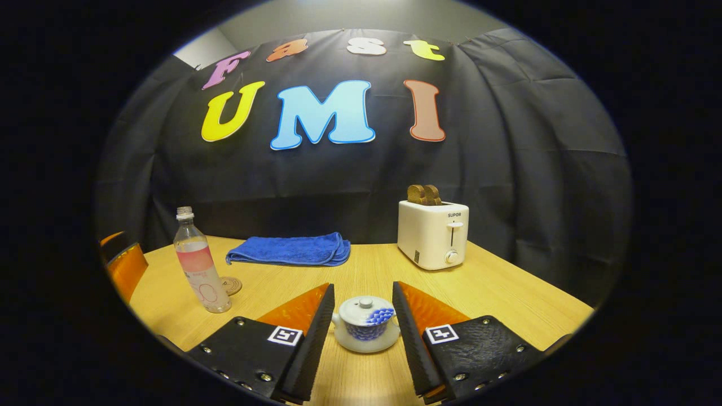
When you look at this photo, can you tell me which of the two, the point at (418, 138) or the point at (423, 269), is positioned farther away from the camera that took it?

point at (418, 138)

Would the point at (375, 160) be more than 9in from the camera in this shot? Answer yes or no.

Yes.

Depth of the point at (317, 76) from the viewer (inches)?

20

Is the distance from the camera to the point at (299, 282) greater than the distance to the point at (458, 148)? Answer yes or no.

No.

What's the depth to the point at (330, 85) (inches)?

20

